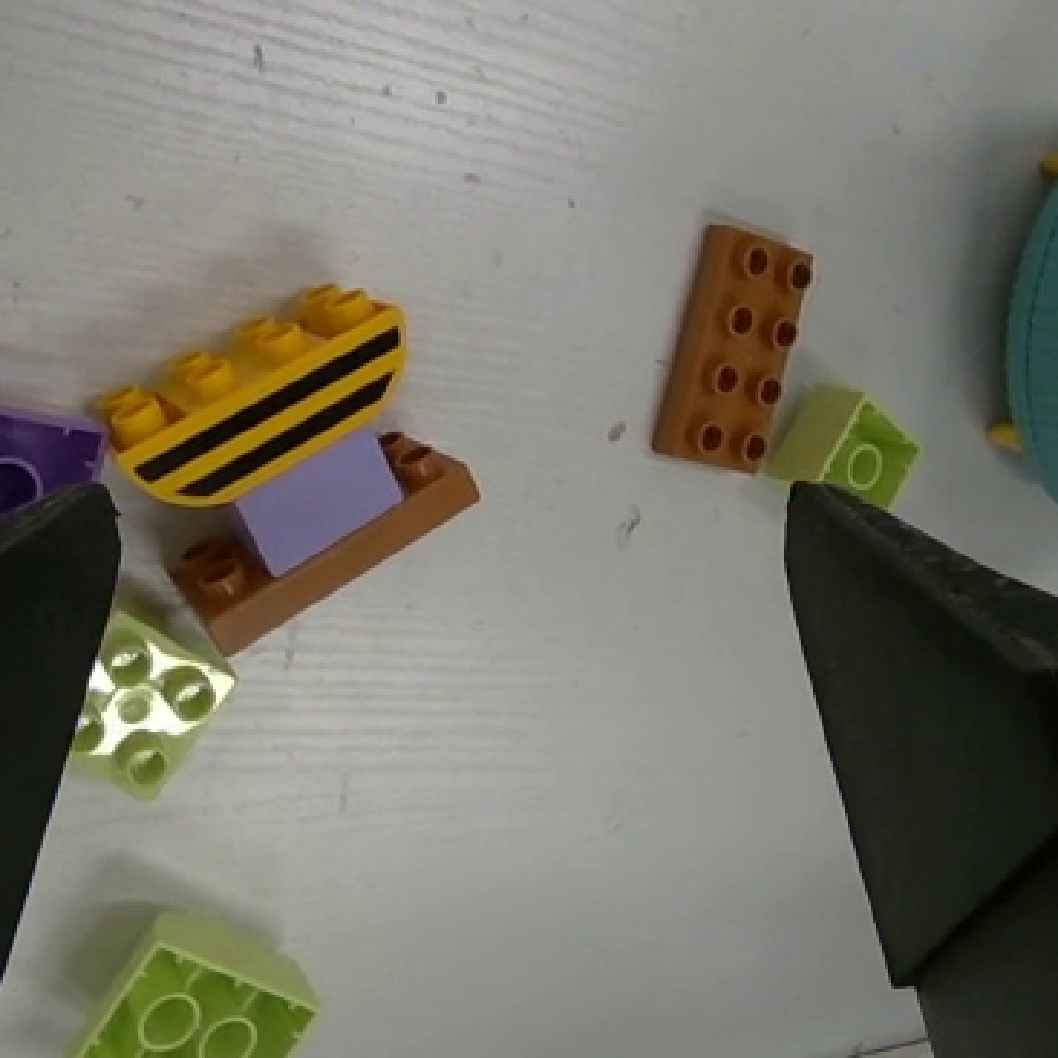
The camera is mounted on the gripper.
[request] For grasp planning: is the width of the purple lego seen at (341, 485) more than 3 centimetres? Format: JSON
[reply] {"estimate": false}
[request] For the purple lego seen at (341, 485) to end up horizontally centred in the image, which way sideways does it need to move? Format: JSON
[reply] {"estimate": "right"}
